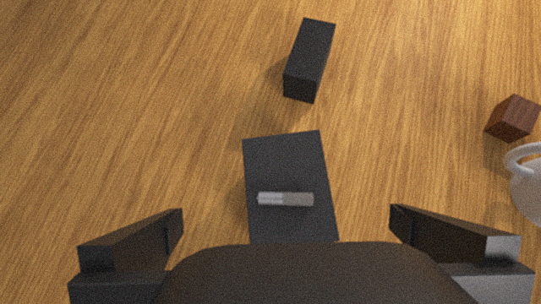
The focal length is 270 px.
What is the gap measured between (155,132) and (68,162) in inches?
4.53

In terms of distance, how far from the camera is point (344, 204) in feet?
1.004

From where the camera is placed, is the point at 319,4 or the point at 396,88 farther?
the point at 319,4

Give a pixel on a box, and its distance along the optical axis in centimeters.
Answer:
(288, 174), 23.1 centimeters

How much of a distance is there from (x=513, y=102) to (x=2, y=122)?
63.7cm

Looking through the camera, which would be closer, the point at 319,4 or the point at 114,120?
the point at 114,120

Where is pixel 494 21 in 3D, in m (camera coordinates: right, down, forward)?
(0.305, -0.178, 0.371)

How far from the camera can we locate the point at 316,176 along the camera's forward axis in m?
0.229

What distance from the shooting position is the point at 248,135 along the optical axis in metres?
0.341

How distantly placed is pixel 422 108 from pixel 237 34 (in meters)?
0.268

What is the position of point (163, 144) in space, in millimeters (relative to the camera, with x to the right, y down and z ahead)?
(-136, -9, 344)

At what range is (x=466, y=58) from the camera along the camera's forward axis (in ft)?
1.165

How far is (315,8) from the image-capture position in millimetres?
398

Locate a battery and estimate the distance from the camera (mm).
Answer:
[286, 198], 214 mm

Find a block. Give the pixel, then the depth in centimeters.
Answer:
(512, 118), 29.4 centimeters

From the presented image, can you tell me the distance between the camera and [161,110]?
1.182 feet

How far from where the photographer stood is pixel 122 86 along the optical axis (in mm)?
376

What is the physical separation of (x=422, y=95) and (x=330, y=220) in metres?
0.229

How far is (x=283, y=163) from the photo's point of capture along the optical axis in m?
0.235
